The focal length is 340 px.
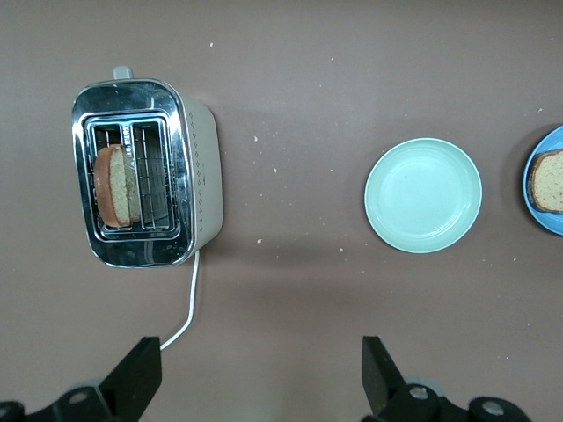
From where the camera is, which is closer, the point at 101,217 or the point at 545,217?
the point at 101,217

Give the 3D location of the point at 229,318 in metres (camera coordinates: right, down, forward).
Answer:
(-0.106, 0.200, 0.656)

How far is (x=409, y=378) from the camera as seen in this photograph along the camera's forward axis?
2.140ft

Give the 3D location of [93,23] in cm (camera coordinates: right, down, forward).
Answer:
(-33.3, -33.5, 59.0)

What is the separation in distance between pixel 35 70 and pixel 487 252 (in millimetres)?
877

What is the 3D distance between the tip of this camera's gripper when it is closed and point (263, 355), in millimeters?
543

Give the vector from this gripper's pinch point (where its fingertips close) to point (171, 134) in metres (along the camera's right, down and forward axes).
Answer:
(-0.134, -0.165, 0.267)

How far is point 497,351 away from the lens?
634mm

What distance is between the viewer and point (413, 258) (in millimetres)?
618

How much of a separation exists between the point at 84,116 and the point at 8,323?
52.8 centimetres

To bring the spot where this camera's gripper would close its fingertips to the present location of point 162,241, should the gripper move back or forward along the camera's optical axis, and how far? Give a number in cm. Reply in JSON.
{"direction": "forward", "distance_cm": 28.7}

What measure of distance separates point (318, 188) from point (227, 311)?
291 millimetres

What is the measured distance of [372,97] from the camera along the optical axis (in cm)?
58.2

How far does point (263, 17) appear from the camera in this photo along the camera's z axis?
1.879ft

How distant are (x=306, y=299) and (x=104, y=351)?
424mm

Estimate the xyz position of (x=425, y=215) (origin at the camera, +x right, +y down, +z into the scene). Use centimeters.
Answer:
(24.8, 0.2, 59.9)

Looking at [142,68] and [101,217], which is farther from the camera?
[142,68]

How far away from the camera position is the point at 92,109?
16.93 inches

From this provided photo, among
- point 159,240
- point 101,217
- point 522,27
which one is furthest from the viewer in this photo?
point 522,27

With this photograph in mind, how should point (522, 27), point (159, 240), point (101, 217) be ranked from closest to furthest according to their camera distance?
point (101, 217) < point (159, 240) < point (522, 27)

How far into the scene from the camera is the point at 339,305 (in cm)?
63.9

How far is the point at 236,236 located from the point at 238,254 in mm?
35

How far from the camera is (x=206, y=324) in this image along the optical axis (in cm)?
66.0

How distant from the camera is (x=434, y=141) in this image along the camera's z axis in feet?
1.87

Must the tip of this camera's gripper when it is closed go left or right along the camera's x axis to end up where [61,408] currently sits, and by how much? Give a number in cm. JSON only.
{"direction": "left", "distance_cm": 5.5}

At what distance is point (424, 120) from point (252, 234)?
1.185ft
